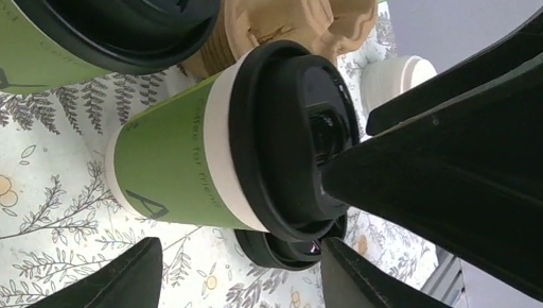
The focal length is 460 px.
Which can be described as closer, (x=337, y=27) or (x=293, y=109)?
(x=293, y=109)

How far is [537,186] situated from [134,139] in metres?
0.18

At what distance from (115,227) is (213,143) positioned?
0.350ft

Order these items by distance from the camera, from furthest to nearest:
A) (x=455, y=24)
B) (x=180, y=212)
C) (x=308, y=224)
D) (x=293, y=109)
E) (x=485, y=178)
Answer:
(x=455, y=24), (x=180, y=212), (x=308, y=224), (x=293, y=109), (x=485, y=178)

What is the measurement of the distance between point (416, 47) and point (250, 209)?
56.8cm

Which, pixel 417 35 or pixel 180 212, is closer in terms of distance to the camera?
pixel 180 212

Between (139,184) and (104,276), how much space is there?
13.0cm

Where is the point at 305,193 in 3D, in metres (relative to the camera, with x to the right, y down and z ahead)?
(0.013, 0.015, 0.175)

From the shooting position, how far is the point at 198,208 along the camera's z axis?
20.7cm

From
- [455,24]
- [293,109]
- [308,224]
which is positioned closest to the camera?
[293,109]

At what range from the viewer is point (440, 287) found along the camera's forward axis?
63.9 cm

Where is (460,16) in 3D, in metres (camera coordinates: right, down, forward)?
(0.254, -0.184, 0.636)

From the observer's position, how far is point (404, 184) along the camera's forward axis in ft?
0.47

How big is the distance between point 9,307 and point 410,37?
0.62m

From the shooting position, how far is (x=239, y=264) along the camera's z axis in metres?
0.33

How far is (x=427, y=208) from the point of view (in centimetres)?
14.0

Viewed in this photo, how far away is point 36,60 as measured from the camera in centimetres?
15.6

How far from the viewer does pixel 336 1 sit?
0.41m

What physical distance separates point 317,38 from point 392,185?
215 millimetres

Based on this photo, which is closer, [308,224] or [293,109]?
[293,109]

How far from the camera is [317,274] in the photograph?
406 millimetres

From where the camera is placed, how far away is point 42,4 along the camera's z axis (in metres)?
0.12

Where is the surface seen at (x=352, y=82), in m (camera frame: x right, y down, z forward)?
(0.087, -0.077, 0.505)
